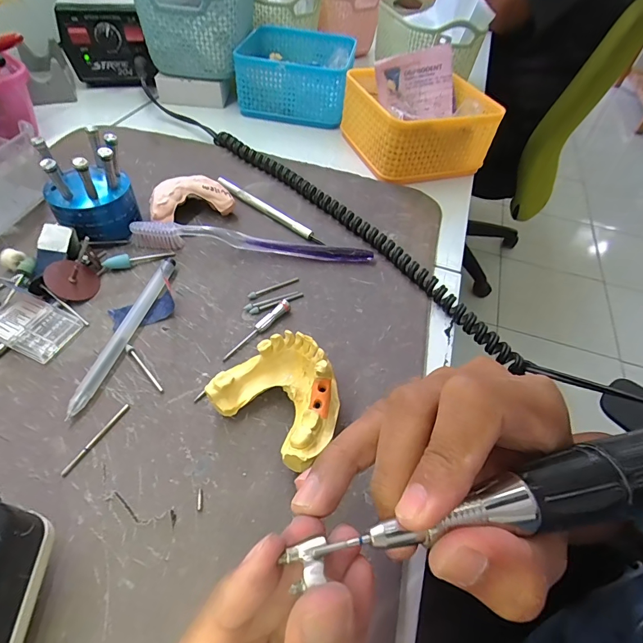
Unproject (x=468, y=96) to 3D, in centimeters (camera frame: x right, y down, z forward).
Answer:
(15.8, -24.2, 42.1)

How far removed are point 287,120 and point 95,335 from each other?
345 mm

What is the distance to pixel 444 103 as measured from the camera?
0.439m

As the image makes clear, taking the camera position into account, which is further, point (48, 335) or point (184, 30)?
point (184, 30)

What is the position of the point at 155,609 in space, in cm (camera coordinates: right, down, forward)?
(-7.0, 12.2, 16.5)

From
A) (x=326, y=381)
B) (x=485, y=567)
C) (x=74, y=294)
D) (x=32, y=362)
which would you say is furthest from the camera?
(x=74, y=294)

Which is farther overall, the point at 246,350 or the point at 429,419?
the point at 246,350

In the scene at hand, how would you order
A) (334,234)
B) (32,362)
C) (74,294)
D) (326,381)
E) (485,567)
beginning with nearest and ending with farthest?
(485,567) → (326,381) → (32,362) → (74,294) → (334,234)

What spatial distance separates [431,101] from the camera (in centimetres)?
43.7

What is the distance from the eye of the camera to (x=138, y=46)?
46.4cm

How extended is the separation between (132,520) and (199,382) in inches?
3.09

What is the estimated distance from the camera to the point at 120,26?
0.450 m

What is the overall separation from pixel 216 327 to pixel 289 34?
448 millimetres

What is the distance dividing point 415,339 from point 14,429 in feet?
0.795

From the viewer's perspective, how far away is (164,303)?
0.884 ft

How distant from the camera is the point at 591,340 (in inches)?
66.77

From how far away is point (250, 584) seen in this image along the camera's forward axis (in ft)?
0.356

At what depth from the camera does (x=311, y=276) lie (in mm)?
301

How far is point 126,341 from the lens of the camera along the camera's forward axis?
0.248m

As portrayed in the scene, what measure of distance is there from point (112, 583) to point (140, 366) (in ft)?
0.366

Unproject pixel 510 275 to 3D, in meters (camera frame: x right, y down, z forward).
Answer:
(0.762, -0.187, 1.579)

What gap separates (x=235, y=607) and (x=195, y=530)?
3.44 inches
